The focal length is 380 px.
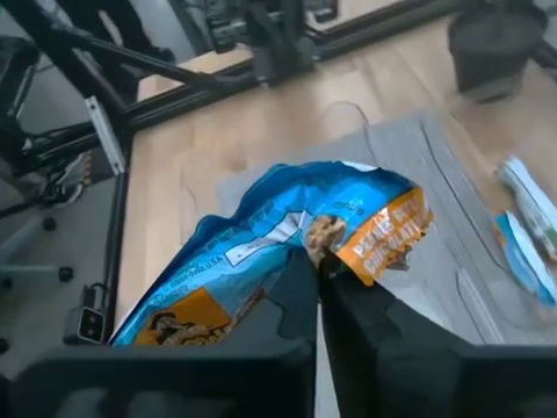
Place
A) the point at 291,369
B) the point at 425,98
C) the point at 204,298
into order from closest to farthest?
the point at 291,369 → the point at 204,298 → the point at 425,98

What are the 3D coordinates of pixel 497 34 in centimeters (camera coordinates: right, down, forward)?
(30.7, -24.5, 51.6)

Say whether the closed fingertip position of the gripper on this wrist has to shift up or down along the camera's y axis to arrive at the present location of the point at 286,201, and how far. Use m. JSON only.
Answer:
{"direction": "up", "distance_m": 0.021}

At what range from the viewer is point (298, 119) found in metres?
0.671

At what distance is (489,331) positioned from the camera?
395 mm

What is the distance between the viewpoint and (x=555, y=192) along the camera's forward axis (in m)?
0.460

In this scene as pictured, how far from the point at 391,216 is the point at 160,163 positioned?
681 mm

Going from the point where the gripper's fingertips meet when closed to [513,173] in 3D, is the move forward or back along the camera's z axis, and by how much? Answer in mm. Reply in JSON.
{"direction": "forward", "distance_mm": 341}

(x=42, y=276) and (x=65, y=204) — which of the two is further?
(x=65, y=204)

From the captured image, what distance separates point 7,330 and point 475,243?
6.669 feet

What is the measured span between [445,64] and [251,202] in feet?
2.145

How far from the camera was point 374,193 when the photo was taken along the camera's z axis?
0.098 meters

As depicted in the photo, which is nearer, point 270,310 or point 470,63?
point 270,310

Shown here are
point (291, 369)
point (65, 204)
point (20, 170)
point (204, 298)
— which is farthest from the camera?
point (65, 204)

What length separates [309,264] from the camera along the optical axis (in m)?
0.094

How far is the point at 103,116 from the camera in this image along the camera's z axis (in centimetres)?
74.2

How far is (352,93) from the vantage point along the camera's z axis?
2.196 ft

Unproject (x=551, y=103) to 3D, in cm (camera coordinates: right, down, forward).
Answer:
(39.7, -15.2, 53.4)

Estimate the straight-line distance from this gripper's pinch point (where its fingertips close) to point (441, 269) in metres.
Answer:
0.389

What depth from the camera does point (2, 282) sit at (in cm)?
188.8

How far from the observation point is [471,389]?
0.120 ft

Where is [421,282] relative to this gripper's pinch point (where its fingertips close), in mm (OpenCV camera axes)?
(163, 70, 335)

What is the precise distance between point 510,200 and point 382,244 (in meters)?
0.466

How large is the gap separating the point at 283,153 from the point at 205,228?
0.527m

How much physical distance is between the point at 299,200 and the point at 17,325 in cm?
208.3

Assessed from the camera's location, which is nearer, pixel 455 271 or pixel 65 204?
pixel 455 271

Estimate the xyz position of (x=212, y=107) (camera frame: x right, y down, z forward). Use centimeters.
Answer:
(-13.7, -21.1, 76.9)
